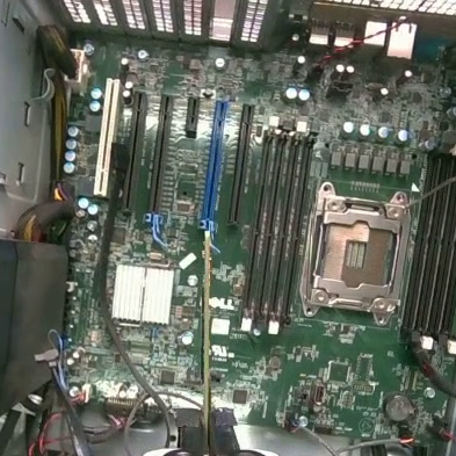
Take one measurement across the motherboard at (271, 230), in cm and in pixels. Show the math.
True size ≈ 29.1 cm
Edges: (252, 424), (289, 49)
Size in the image = √((289 − 252)² + (424 − 49)²) = 377 px
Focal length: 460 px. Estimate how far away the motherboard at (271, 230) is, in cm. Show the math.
Distance from the camera = focal length × true size / size in the image = 460 × 29.1 / 377 = 35.5 cm
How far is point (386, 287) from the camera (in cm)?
34.7
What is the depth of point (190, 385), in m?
0.36
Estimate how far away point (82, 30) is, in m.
0.34
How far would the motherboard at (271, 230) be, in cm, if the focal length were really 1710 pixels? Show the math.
Distance from the camera = focal length × true size / size in the image = 1710 × 29.1 / 377 = 132.0 cm
